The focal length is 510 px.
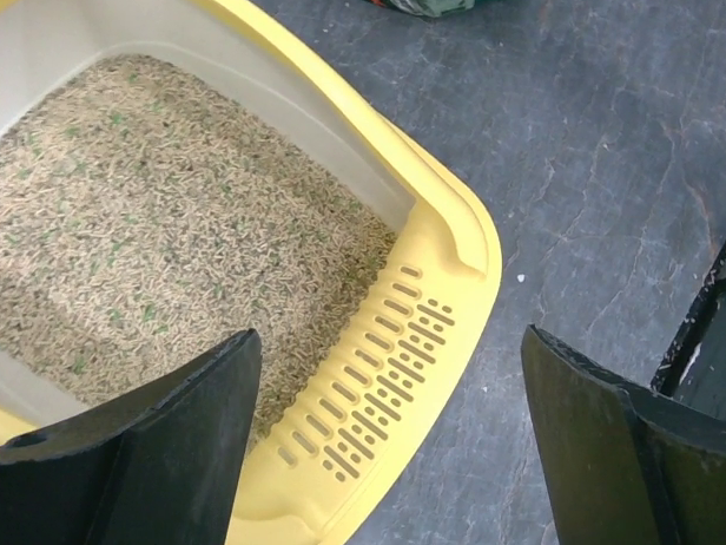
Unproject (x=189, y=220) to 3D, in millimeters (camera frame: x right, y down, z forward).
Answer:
(-123, -37, 372)

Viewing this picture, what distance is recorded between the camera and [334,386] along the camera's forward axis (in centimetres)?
30.6

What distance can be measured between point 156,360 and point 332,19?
312 mm

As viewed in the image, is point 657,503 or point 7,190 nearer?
point 657,503

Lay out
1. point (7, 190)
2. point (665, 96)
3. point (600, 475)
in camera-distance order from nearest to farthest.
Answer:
1. point (600, 475)
2. point (7, 190)
3. point (665, 96)

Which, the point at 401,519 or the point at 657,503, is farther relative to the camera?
the point at 401,519

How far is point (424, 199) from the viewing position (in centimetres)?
31.2

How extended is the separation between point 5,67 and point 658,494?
1.362 feet

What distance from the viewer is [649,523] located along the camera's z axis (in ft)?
0.24

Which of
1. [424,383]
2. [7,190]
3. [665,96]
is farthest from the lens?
[665,96]

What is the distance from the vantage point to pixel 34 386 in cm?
34.3

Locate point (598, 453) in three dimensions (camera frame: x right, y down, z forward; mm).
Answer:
(44, 34, 92)

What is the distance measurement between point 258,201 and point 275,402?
149 mm

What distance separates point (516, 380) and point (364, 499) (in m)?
0.18

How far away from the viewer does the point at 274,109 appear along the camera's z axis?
39.3 centimetres

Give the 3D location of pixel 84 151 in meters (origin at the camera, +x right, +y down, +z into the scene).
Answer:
(-0.198, -0.086, 0.376)

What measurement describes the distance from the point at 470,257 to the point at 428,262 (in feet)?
0.09

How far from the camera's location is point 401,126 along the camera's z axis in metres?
0.43

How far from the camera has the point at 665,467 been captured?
0.07 meters

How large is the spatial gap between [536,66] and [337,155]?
22.1 cm

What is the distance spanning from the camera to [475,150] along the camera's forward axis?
1.443 ft

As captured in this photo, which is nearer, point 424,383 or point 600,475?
point 600,475

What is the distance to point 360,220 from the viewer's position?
40.7 centimetres
